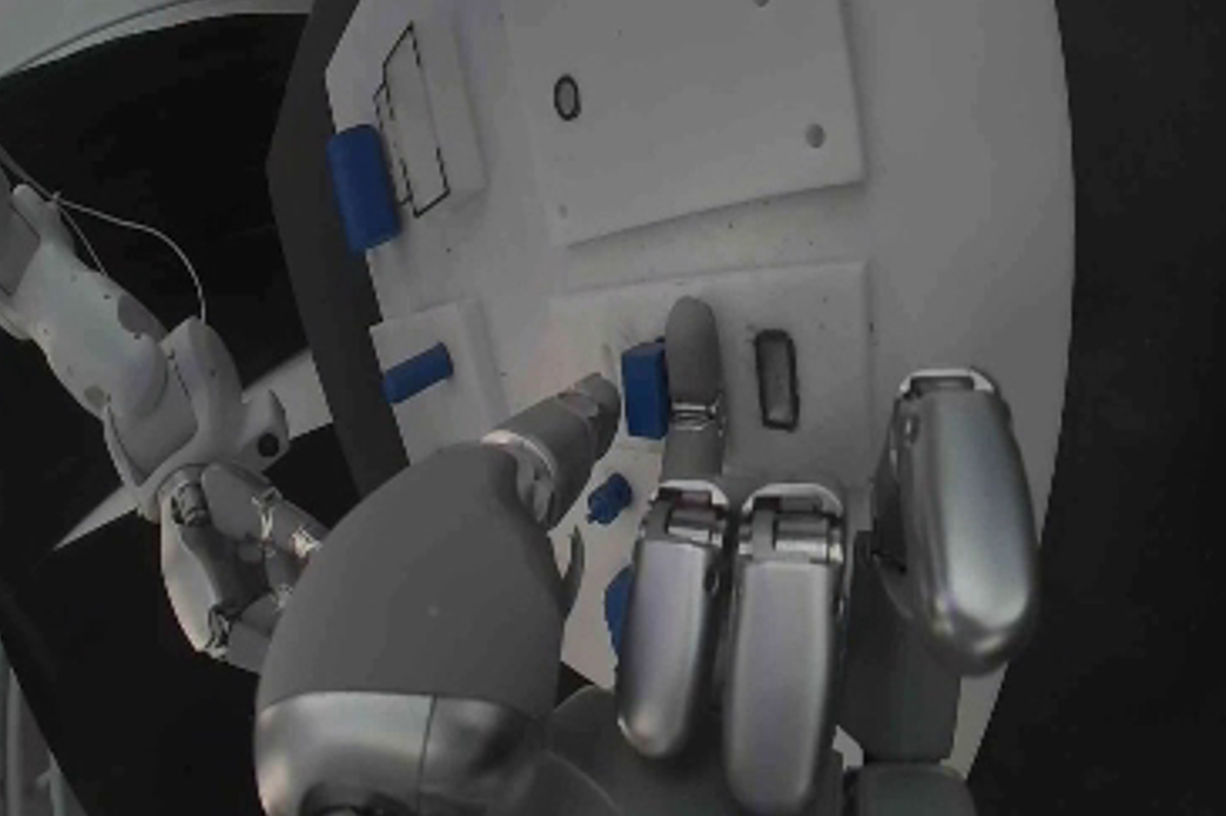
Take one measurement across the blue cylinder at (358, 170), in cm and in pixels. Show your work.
Physical size: about 5.7 cm
Opposite edges: (349, 127), (375, 242)
Size in the image = sqrt((375 - 349)^2 + (242 - 127)^2) = 118 px
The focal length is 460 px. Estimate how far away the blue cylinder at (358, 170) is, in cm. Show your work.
Depth = focal length * physical size / size in the image = 460 * 5.7 / 118 = 22.2 cm
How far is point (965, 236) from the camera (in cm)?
8.0
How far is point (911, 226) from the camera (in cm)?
8.8
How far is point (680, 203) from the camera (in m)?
0.120
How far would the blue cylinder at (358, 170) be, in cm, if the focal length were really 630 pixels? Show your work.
Depth = focal length * physical size / size in the image = 630 * 5.7 / 118 = 30.4 cm
